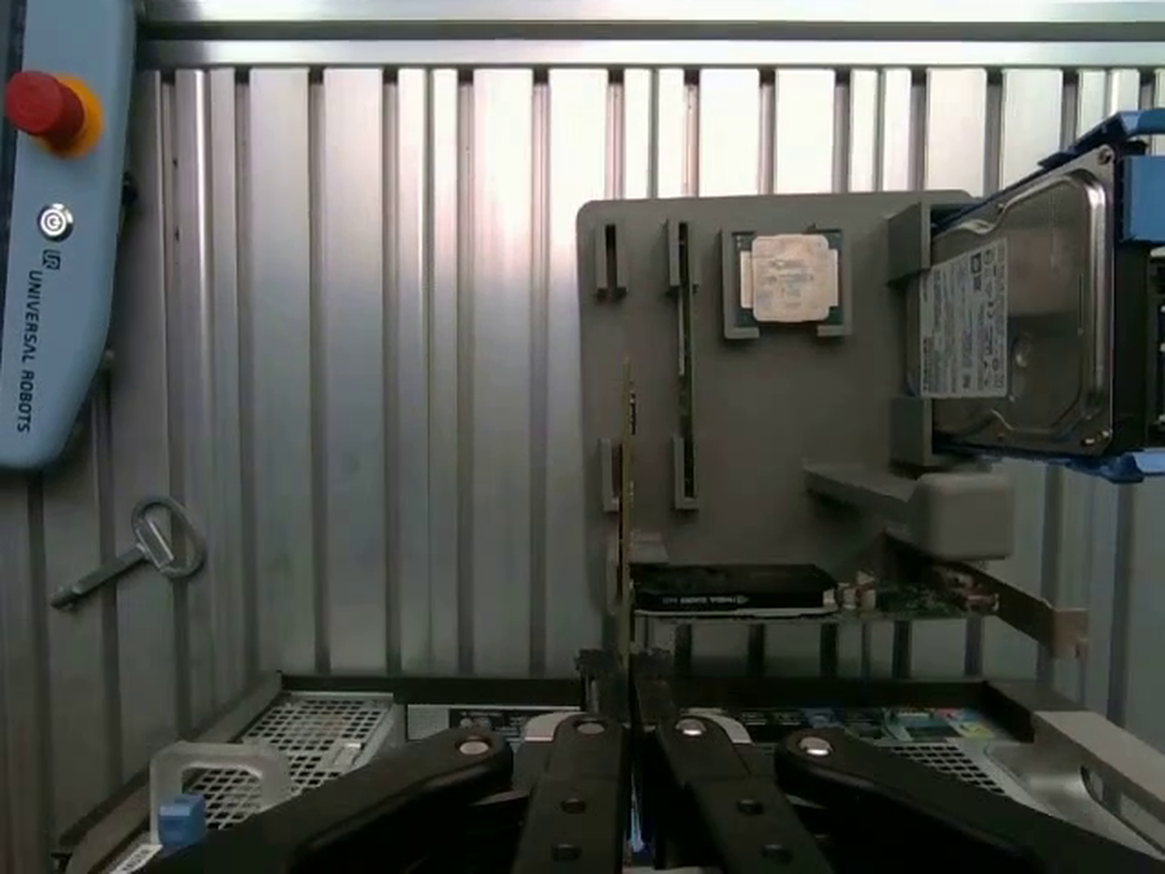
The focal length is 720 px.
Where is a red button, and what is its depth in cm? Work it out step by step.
Position in the image: (42, 108)
Endpoints: (31, 133), (57, 81)
Span in pixels = sqrt((57 - 31)^2 + (133 - 81)^2) = 58 px
Real span: about 2.6 cm
Distance = focal length * real span / span in pixels = 720 * 2.6 / 58 = 32.3 cm
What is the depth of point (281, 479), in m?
0.382
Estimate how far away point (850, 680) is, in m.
0.374
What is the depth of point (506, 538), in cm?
38.2
